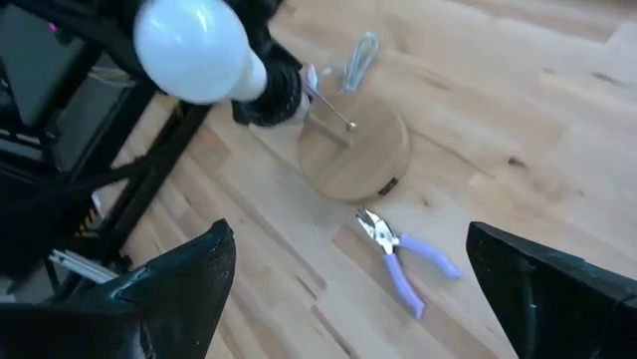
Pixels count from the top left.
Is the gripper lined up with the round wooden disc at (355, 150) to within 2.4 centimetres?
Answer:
nope
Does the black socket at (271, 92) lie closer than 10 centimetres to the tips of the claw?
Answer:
nope
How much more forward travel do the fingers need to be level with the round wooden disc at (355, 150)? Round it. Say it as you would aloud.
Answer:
thirty centimetres
